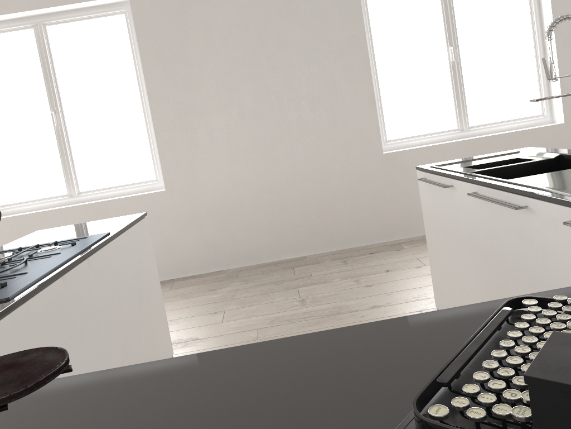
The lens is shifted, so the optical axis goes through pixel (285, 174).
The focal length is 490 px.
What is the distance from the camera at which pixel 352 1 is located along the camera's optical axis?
4.47 metres

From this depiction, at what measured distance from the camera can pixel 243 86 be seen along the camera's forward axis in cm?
449

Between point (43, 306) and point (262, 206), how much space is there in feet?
10.7

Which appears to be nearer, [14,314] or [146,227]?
[14,314]

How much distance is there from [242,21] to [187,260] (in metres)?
2.25

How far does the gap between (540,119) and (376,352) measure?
15.9ft

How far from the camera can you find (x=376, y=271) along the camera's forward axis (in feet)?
12.6

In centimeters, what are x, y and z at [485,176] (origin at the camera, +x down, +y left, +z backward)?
(0, -77, -191)

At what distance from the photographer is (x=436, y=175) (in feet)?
7.67

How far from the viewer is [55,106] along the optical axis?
4594 millimetres

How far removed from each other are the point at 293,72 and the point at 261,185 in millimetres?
1071

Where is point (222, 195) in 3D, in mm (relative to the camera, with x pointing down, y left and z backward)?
(187, 582, -4572)

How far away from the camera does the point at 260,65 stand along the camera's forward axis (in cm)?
449

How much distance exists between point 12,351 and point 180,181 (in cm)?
340

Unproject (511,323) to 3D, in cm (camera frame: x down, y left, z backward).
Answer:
(19, -29, -64)

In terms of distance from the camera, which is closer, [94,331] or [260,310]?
[94,331]

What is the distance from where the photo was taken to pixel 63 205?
4700 mm

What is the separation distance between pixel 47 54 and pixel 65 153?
0.93 meters

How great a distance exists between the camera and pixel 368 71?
4535mm

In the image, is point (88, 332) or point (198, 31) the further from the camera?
point (198, 31)

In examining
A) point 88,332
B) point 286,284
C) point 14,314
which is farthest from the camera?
point 286,284

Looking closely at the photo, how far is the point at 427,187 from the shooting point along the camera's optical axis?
250 cm

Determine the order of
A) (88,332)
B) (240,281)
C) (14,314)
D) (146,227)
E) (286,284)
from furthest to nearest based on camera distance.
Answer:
1. (240,281)
2. (286,284)
3. (146,227)
4. (88,332)
5. (14,314)
